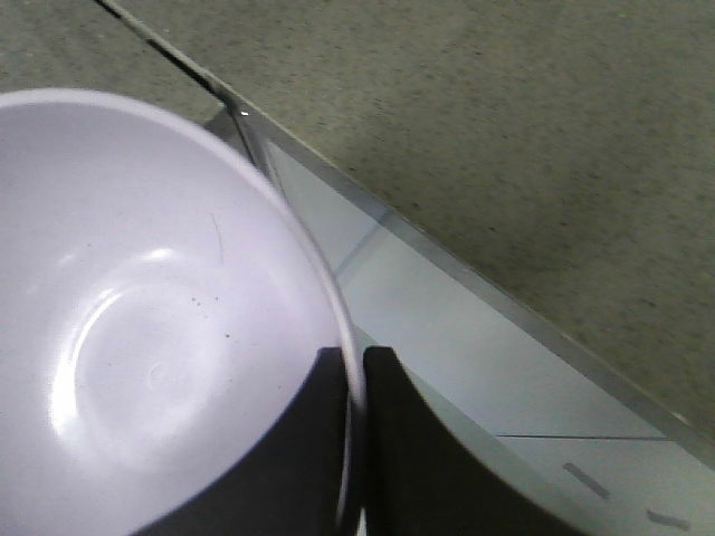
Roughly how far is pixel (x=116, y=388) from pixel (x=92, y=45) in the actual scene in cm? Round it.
34 centimeters.
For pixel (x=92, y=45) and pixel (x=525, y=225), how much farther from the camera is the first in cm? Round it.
8 centimeters.
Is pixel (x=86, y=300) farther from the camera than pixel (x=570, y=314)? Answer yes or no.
No.
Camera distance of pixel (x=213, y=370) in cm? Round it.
15 centimeters.
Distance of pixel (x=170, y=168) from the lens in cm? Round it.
13 centimeters.
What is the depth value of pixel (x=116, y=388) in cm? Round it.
16 centimeters.
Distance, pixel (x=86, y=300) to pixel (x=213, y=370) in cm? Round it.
4 centimeters.
